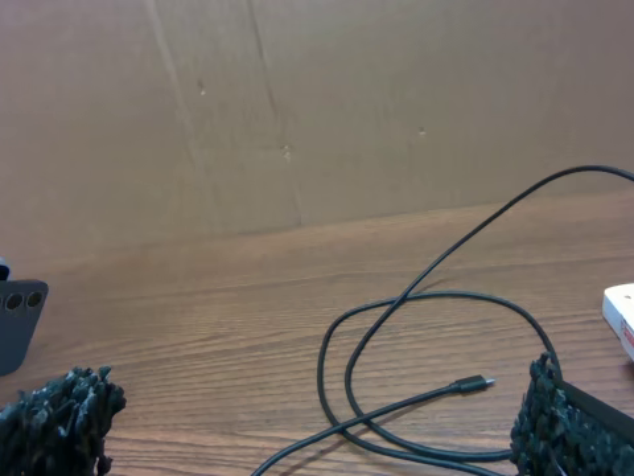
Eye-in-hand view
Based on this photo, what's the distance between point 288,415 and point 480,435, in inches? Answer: The real-world distance between point 288,415 and point 480,435 is approximately 5.5 inches.
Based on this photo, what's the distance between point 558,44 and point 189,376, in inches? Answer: The real-world distance between point 558,44 and point 189,376 is approximately 21.6 inches.
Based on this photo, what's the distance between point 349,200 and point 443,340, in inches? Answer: The real-world distance between point 349,200 and point 443,340 is approximately 12.1 inches.
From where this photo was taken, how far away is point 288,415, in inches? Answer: The camera is separated from point 288,415 by 13.1 inches.
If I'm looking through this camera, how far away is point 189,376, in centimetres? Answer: The depth of point 189,376 is 40.1 centimetres.
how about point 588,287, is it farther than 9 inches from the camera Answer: Yes
